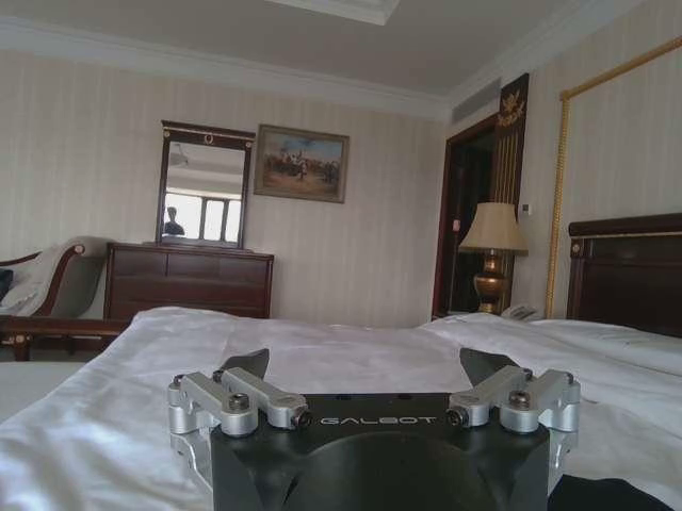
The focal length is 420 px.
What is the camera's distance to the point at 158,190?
342.7 centimetres

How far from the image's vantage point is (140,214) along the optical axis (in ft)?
11.167

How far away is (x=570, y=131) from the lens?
2447mm

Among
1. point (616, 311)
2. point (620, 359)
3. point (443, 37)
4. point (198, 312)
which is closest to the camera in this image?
point (620, 359)

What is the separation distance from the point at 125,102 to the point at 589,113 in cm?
332.5

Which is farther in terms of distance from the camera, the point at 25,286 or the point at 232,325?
the point at 25,286

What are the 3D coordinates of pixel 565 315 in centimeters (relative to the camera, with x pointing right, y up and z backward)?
(125.5, -30.6, -236.5)

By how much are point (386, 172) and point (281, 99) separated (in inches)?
44.61

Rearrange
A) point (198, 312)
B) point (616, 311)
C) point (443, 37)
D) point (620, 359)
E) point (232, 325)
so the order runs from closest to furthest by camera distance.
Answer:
point (620, 359) < point (232, 325) < point (198, 312) < point (616, 311) < point (443, 37)

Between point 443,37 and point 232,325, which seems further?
point 443,37

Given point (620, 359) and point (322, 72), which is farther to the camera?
point (322, 72)

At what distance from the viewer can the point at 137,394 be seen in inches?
29.00

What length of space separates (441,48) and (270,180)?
5.622ft

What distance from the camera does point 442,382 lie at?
97.8 cm

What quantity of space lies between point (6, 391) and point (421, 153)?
355.4cm

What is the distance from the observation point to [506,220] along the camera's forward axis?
2.613 metres

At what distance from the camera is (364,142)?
12.608ft

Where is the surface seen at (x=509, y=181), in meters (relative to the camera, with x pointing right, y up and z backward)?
(1.173, 0.565, -2.951)

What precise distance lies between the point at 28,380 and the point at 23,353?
155.6 centimetres

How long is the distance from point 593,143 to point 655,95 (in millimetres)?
370

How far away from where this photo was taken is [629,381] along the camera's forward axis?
941mm

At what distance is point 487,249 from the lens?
262.1 cm

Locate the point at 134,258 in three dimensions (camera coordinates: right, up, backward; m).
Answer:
(-1.473, 0.024, -2.955)
